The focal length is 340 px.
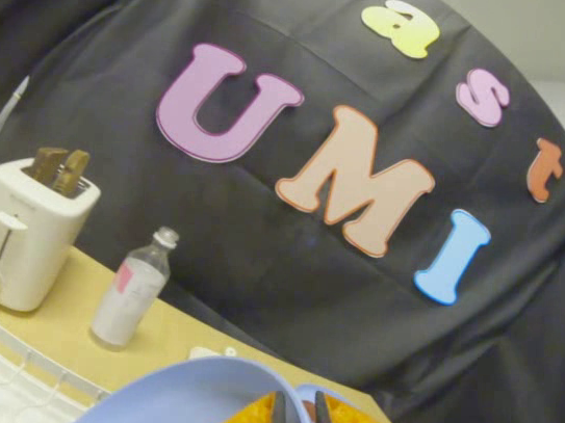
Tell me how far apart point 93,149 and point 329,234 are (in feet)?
2.013

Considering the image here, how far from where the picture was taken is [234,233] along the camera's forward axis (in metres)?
0.774

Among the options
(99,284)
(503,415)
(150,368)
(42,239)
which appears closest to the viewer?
(42,239)

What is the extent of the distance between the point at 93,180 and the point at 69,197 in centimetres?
33.3

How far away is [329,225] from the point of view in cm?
81.1

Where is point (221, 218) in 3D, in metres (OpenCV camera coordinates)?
(-0.139, 0.017, 0.766)

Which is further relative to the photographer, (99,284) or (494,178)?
(494,178)

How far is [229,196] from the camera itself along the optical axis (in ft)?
2.517

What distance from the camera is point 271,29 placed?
2.511 ft

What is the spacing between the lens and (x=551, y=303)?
89.9cm

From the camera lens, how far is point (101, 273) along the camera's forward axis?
592 millimetres

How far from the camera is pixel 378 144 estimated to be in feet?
2.734

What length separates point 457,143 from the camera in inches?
34.73

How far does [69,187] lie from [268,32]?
65.5 centimetres

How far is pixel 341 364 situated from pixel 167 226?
1.963ft

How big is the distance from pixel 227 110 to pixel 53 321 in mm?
611

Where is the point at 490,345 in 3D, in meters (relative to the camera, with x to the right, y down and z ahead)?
(0.724, 0.505, 0.929)

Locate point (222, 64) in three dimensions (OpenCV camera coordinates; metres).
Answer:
(-0.147, -0.413, 0.747)

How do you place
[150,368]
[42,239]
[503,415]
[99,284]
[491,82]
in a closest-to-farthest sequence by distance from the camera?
[42,239] → [150,368] → [99,284] → [503,415] → [491,82]

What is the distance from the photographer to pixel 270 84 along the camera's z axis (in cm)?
76.9

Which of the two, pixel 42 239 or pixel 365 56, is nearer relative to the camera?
pixel 42 239

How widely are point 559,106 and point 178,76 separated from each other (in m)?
2.384

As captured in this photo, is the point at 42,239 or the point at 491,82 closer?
the point at 42,239
